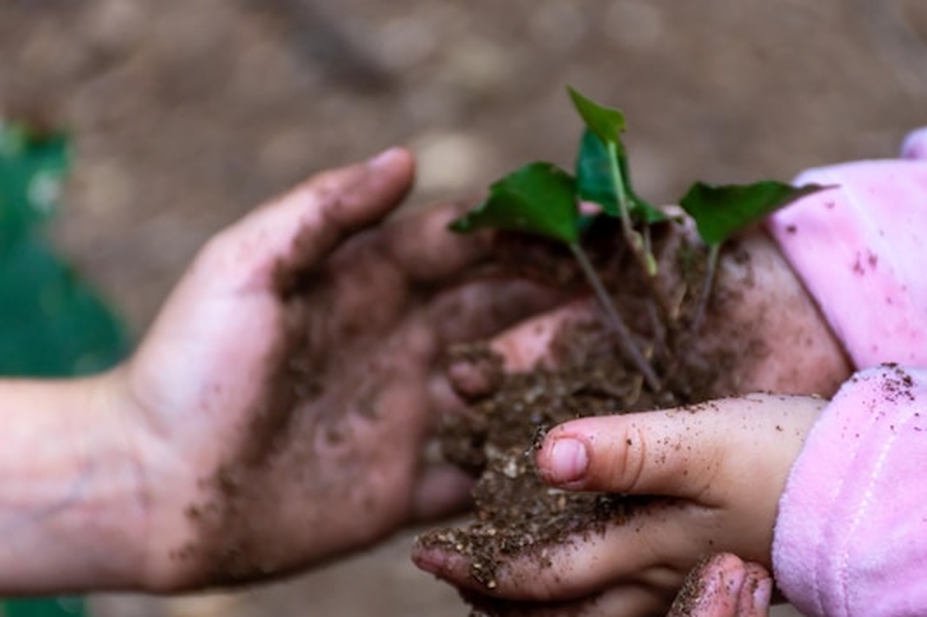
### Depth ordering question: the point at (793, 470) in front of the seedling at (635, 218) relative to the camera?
Yes

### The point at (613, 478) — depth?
~35.4 centimetres

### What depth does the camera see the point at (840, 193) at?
~41.7 centimetres

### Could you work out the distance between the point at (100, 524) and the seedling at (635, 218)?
~15.4 centimetres

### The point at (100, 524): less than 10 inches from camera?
No

